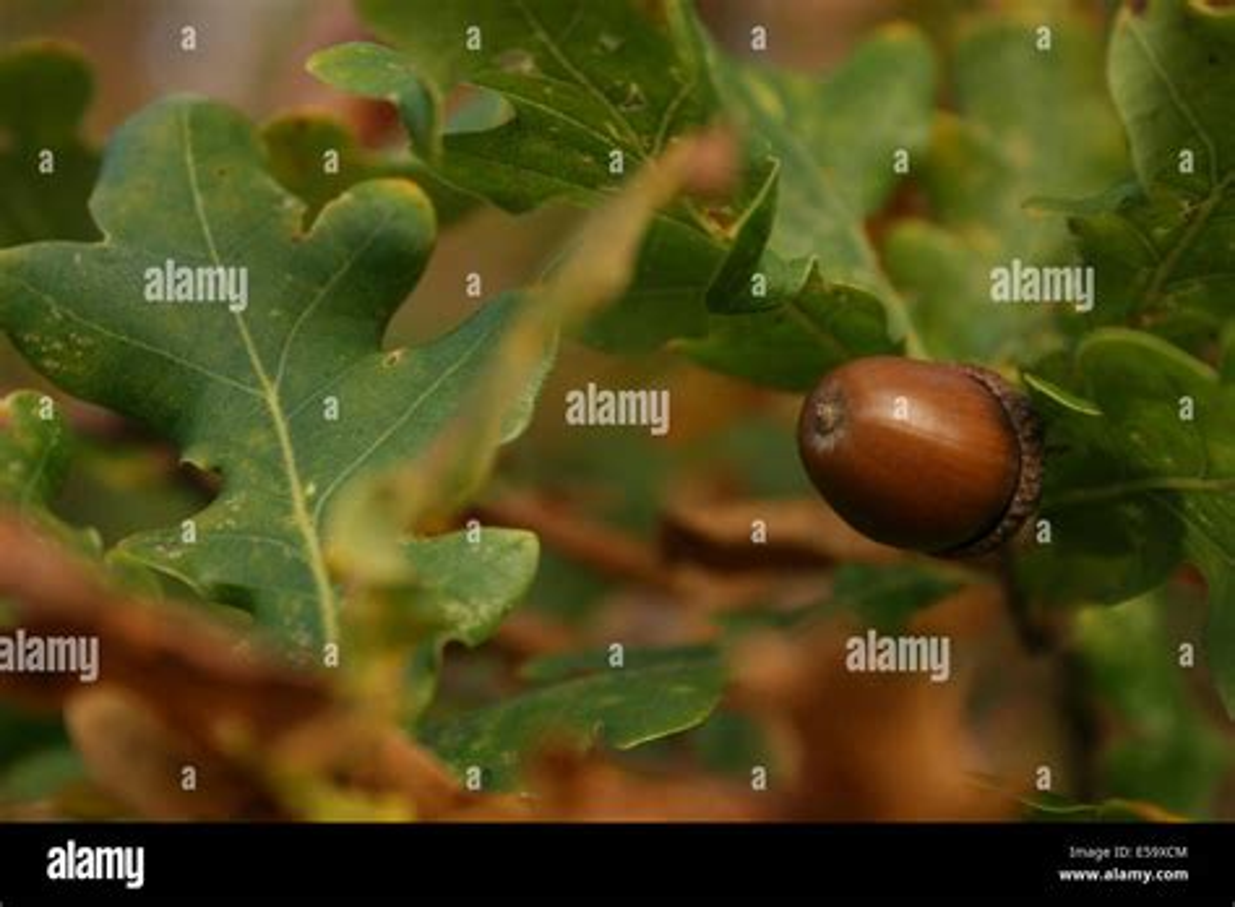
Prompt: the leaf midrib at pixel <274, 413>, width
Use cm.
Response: About 0.1 cm.

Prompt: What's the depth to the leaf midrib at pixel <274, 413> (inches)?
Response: About 12.8 in.

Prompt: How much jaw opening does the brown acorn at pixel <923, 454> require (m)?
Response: About 0.018 m.

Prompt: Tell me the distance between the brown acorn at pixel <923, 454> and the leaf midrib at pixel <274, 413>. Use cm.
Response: About 6.6 cm.

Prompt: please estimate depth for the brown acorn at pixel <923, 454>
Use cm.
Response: About 31.3 cm.

